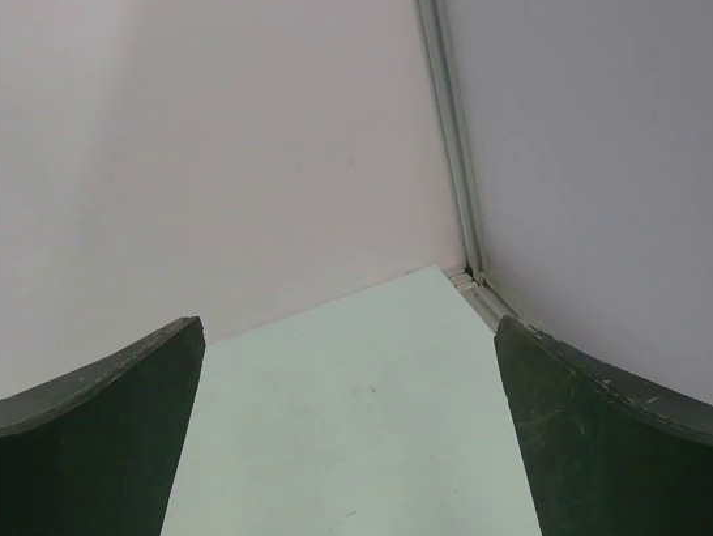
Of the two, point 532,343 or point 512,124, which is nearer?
point 532,343

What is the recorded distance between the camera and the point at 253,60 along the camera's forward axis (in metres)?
0.652

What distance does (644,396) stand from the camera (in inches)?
3.41

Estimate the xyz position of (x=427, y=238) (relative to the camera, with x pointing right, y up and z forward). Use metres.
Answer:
(0.114, 0.047, 0.824)

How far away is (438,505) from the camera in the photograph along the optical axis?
47.2 cm

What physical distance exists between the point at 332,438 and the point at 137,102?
0.478 metres

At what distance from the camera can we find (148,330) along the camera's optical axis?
2.556 feet

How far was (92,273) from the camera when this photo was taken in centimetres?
72.3

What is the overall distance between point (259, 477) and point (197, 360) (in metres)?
0.458

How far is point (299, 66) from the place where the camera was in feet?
2.188

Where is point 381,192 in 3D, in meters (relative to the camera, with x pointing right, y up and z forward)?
(0.038, 0.113, 0.771)

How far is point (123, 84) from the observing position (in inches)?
24.77

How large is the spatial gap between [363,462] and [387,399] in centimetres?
9.1

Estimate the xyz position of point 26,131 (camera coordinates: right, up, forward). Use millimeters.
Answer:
(-411, 170, 626)

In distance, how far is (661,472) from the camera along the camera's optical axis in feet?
0.230

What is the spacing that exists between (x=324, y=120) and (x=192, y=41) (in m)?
0.193

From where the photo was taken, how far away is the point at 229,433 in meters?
0.627

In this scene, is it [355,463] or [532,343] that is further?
[355,463]

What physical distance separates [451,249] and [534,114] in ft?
1.103

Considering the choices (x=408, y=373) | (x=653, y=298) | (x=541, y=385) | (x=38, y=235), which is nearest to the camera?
(x=541, y=385)

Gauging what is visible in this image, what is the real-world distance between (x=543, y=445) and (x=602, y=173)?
404 mm

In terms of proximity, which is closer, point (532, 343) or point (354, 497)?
point (532, 343)

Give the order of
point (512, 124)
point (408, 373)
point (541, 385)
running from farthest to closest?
point (408, 373) → point (512, 124) → point (541, 385)
